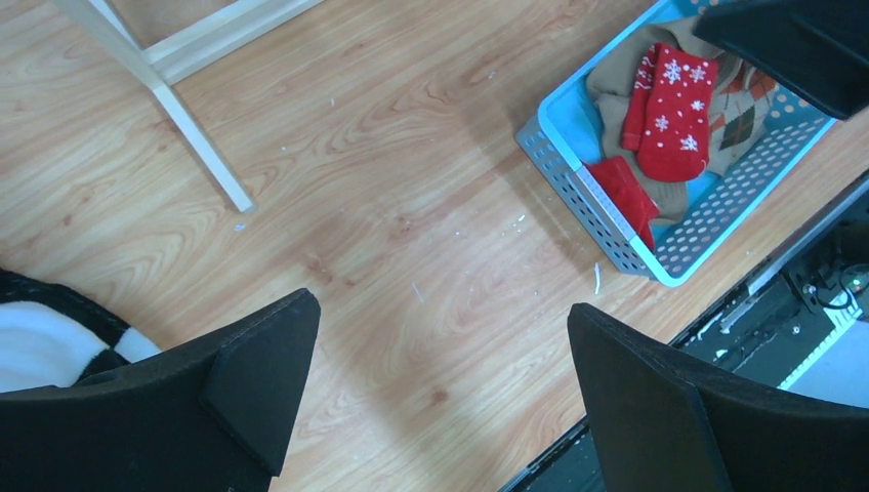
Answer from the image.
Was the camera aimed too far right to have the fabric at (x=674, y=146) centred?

no

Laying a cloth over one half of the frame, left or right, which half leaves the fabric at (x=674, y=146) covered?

right

